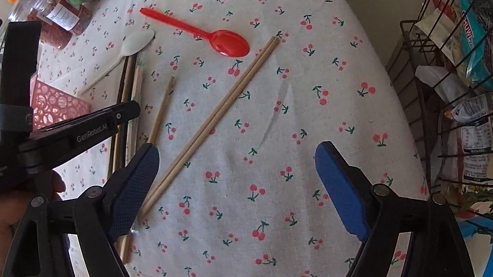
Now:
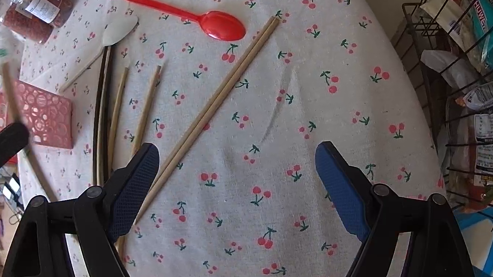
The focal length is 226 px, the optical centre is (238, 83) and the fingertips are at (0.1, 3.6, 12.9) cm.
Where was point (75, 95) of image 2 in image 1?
[93, 99]
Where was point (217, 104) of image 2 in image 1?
[222, 112]
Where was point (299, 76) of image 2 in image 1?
[295, 89]
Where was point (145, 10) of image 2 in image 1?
[160, 25]
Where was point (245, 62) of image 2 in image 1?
[248, 76]
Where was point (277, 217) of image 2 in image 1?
[270, 212]
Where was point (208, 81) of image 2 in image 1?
[215, 92]
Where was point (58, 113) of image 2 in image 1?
[77, 114]
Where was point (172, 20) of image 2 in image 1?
[185, 36]
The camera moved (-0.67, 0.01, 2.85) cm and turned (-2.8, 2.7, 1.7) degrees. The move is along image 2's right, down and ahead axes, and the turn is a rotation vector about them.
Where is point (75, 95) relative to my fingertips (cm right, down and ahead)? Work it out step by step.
Same point in image 1: (93, 99)
Lens distortion: too large to triangulate
Depth ≈ 24.6 cm
Right of the camera ≈ -22.0 cm
Down from the camera ≈ 1.6 cm
From the fingertips = (right, down, depth) - fingertips = (-22.0, 1.6, 24.6) - (0.1, 3.6, 12.9) = (-22.1, -2.0, 11.7) cm
Between the fingers? no
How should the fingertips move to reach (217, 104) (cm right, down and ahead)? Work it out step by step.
Same point in image 1: (222, 112)
Lens distortion: small
With the camera's turn undone = (222, 112) rotated by (2.8, -2.7, -1.7) degrees = (212, 102)
Shift in x = 212 - 217 = -5 px, too small to triangulate
Depth ≈ 18.5 cm
Right of the camera = (x - centre x) × depth / focal length = (217 - 238) × 18.5 / 226 = -1.7 cm
Down from the camera = (y - centre y) × depth / focal length = (104 - 83) × 18.5 / 226 = 1.7 cm
From the fingertips = (right, down, depth) - fingertips = (-1.7, 1.7, 18.5) - (0.1, 3.6, 12.9) = (-1.8, -1.9, 5.6) cm
Between the fingers? no
